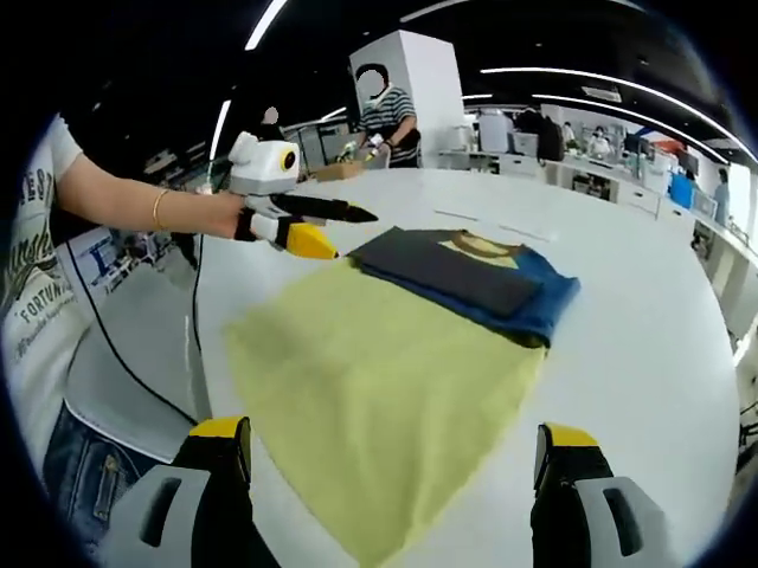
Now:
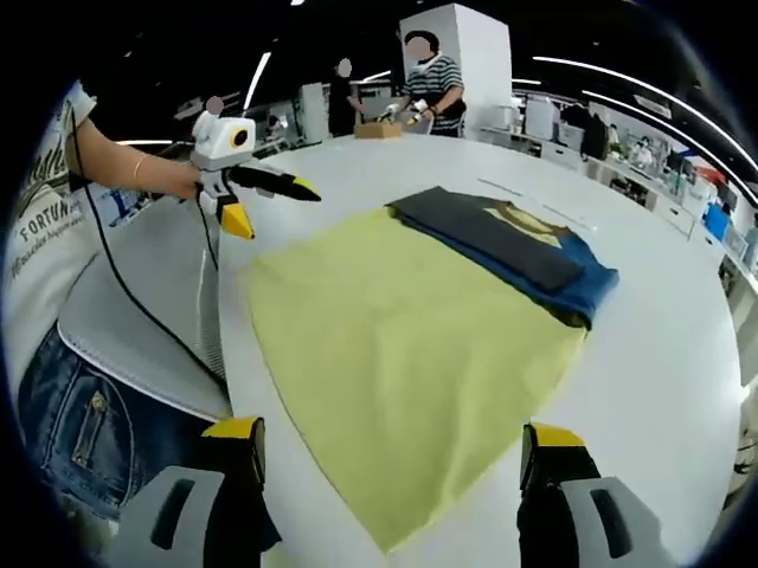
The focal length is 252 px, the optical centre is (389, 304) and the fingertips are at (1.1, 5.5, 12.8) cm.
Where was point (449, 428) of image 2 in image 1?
[414, 464]
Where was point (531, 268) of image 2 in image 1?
[486, 297]
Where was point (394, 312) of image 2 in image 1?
[359, 364]
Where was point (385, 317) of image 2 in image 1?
[351, 369]
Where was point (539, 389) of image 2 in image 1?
[499, 417]
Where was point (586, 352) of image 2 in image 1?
[547, 370]
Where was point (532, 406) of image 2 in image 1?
[493, 434]
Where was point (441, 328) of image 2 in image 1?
[401, 372]
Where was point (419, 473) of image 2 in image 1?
[391, 506]
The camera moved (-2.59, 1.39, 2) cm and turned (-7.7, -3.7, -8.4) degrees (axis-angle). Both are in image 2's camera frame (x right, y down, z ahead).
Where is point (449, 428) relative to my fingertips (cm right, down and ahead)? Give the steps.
In image 1: (414, 464)
Lens distortion: too large to triangulate
Depth ≈ 14.7 cm
Right of the camera ≈ 3.9 cm
Down from the camera ≈ 8.1 cm
From the fingertips = (right, down, depth) - fingertips = (3.9, 8.1, 14.7) - (1.1, 5.5, 12.8) = (2.8, 2.6, 1.9) cm
Would closing now pinch that exact spot? no
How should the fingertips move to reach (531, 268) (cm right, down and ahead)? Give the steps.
In image 1: (486, 297)
Lens distortion: too large to triangulate
Depth ≈ 25.2 cm
Right of the camera ≈ 16.2 cm
Down from the camera ≈ -4.2 cm
From the fingertips = (right, down, depth) - fingertips = (16.2, -4.2, 25.2) - (1.1, 5.5, 12.8) = (15.1, -9.7, 12.4) cm
Would closing now pinch that exact spot? no
